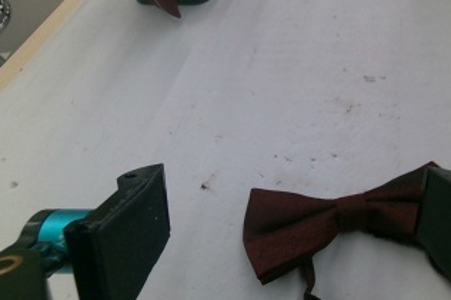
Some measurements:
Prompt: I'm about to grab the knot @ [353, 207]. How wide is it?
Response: Approximately 1.6cm

